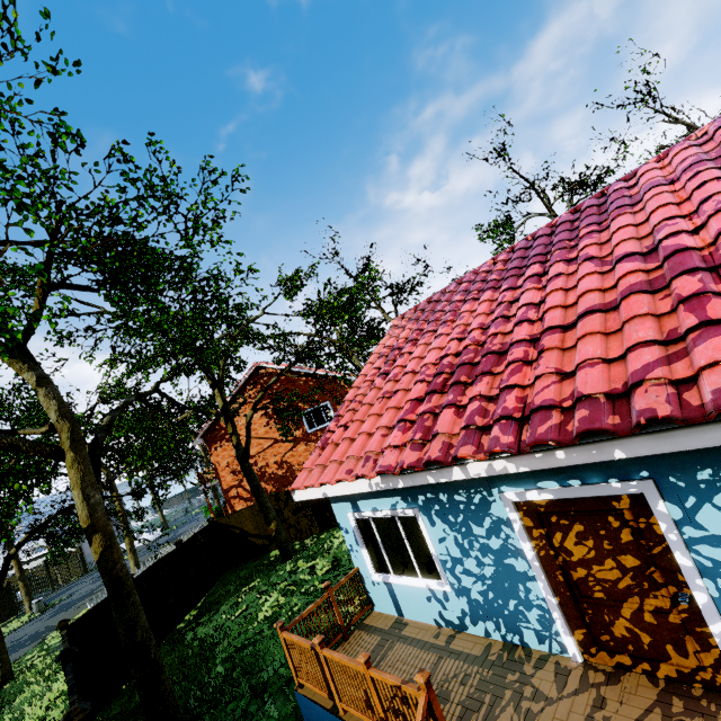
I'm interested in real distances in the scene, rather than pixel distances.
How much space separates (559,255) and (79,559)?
4647 centimetres

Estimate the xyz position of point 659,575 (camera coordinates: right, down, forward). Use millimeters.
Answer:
(3187, 2287, 3842)

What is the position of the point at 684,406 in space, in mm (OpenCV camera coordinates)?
(2694, 379, 2998)

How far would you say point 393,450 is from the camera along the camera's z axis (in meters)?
5.71

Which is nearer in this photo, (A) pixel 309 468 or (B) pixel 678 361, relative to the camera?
(B) pixel 678 361

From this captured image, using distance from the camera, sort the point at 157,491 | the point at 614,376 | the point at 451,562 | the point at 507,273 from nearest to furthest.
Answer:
1. the point at 614,376
2. the point at 451,562
3. the point at 507,273
4. the point at 157,491

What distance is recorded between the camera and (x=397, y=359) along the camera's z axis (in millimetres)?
8812

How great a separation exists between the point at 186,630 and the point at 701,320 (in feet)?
55.2

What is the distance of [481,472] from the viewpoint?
4.35 m

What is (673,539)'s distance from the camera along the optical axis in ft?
11.9

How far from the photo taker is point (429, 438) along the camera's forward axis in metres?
5.31

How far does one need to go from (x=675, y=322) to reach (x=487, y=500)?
3.11 metres

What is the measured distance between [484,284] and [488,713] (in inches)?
289

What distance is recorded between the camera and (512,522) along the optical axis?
4852 mm

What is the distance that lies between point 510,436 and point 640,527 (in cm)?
160

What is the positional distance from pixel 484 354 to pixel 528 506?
7.49 ft

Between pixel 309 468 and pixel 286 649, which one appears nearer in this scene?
pixel 286 649

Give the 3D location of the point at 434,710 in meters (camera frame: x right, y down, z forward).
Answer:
(0.77, 3.65, 3.76)

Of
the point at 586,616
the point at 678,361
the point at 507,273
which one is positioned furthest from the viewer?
the point at 507,273

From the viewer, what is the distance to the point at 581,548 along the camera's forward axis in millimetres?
4355

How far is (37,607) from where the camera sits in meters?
26.0

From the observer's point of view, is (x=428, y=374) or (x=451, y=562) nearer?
(x=451, y=562)

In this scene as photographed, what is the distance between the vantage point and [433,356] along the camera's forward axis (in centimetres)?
721
